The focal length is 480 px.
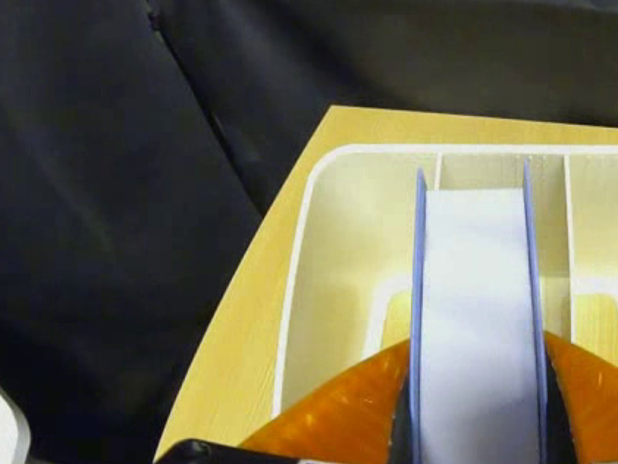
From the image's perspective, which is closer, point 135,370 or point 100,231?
point 100,231

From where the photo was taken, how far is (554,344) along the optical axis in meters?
0.127

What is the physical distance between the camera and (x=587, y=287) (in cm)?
36.4

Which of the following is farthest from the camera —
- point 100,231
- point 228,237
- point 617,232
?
point 228,237

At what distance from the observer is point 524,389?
0.109 meters

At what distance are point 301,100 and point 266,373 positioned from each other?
425 millimetres

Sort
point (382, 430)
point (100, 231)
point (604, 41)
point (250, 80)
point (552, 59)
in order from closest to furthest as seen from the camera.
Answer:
point (382, 430)
point (604, 41)
point (552, 59)
point (250, 80)
point (100, 231)

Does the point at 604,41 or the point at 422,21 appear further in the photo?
the point at 422,21

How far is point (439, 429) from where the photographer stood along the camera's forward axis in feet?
0.362

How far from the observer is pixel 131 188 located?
28.86 inches

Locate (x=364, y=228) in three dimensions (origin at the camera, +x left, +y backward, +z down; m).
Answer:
(-0.043, -0.362, -0.003)

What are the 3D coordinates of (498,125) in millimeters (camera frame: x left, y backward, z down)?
(-229, -518, -147)

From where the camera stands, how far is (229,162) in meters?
0.826

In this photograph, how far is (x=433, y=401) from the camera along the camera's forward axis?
11.7cm

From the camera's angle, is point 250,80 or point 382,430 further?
point 250,80

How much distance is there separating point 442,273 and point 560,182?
0.585 feet

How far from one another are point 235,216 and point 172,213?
13.5 centimetres

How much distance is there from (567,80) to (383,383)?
1.530 feet

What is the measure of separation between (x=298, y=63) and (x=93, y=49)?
1.003 feet

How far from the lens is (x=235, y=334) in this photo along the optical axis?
47.2 cm

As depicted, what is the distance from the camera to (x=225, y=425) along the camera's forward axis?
41.2 centimetres

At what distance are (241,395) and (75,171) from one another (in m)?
0.452

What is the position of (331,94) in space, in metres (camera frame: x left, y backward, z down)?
(-0.024, -0.617, -0.212)
